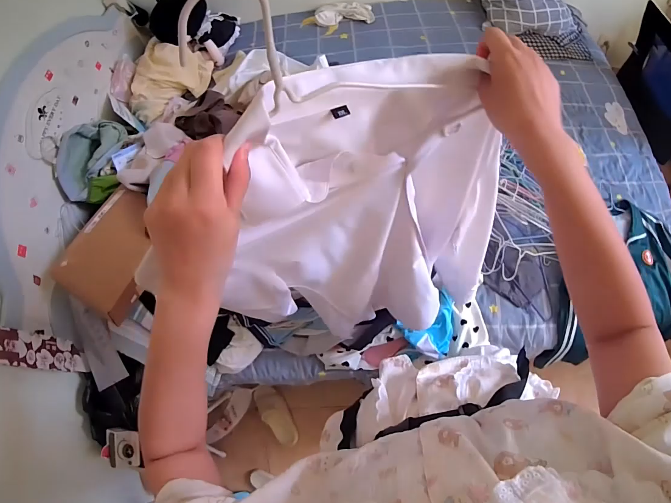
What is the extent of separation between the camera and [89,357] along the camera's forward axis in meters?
0.971

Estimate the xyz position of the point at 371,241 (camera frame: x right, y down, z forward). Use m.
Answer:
(0.050, -0.013, 0.518)

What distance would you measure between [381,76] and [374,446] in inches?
13.61

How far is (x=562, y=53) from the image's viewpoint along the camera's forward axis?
46.73 inches

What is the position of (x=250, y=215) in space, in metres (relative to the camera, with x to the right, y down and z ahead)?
(-0.074, -0.032, 0.321)

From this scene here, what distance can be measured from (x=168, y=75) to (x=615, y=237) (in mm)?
1523

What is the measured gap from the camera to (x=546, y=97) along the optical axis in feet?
0.898

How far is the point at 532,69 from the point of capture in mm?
270

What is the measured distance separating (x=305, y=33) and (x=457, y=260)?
123.1 centimetres

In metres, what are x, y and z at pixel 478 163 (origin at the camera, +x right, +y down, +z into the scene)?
(0.181, -0.114, 0.447)

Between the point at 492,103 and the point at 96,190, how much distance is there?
1.207 m

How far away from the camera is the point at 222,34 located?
1.376 meters

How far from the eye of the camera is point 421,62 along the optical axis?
0.292 metres

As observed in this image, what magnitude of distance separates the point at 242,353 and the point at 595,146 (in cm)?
133.0

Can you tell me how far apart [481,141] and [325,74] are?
222mm

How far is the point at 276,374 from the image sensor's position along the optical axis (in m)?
1.019

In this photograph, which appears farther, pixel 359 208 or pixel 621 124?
pixel 621 124

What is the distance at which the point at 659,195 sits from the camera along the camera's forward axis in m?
0.956

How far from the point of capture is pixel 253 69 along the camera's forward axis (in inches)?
50.83
